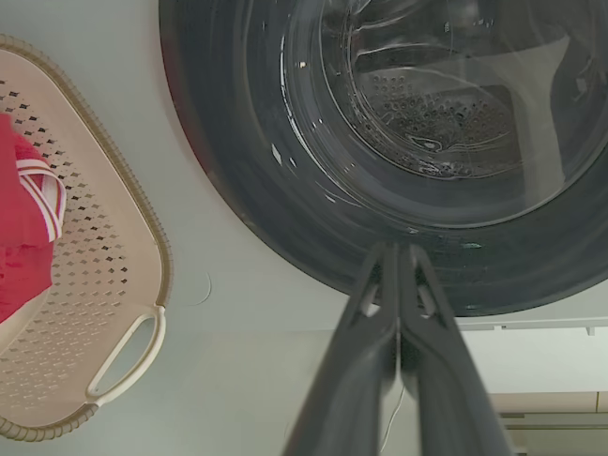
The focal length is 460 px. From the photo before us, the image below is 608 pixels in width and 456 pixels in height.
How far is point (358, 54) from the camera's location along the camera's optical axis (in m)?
0.402

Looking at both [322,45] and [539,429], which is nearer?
[322,45]

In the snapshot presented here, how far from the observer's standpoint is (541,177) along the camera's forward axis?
0.385m

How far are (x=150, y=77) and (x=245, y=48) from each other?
0.369 feet

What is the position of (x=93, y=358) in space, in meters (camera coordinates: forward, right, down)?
(0.450, -0.176, 0.111)

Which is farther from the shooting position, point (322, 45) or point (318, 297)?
point (318, 297)

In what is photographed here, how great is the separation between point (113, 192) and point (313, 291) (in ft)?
0.735

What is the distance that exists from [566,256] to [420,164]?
0.519ft

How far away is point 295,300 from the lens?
1.812 ft

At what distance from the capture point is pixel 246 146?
407 millimetres

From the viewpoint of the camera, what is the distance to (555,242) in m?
0.370

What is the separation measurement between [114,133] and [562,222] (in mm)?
430

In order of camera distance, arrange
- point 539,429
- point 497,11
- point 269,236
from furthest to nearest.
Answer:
point 539,429 → point 269,236 → point 497,11

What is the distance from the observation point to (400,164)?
0.442 m

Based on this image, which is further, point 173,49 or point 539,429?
point 539,429

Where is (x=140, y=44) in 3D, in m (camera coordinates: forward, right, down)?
(0.420, -0.140, -0.159)

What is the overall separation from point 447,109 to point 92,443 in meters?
0.538

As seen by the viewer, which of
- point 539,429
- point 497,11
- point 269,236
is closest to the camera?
point 497,11

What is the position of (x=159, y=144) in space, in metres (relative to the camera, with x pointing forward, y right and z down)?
(0.476, -0.136, -0.081)

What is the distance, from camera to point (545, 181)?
1.261ft

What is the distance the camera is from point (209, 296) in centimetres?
58.7

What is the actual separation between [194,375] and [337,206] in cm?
46.8

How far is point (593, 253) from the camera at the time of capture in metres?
0.351
